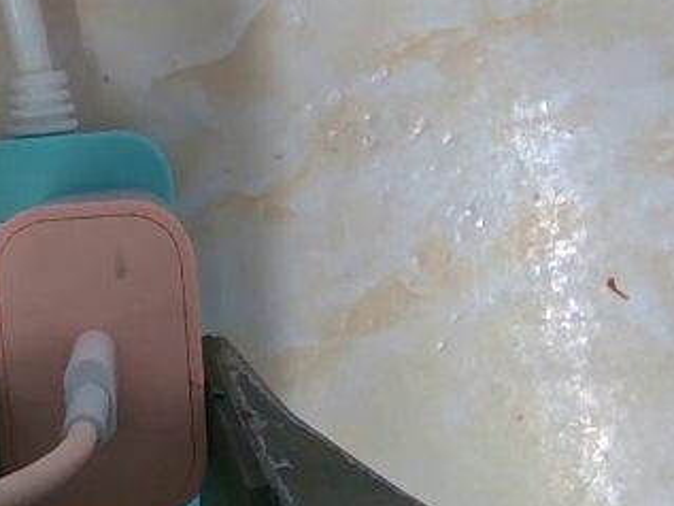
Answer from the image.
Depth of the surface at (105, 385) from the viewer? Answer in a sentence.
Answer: It's 0.118 meters away.
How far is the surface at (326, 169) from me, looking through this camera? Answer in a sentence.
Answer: It's roughly 0.187 meters from the lens.
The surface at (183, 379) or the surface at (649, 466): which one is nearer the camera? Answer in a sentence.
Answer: The surface at (183, 379) is closest.
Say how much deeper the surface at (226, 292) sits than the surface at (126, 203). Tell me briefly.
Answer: About 0.065 meters.
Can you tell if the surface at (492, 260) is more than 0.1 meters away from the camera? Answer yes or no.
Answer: yes
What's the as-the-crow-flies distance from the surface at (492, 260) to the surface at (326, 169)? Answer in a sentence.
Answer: I'd say 0.037 meters.
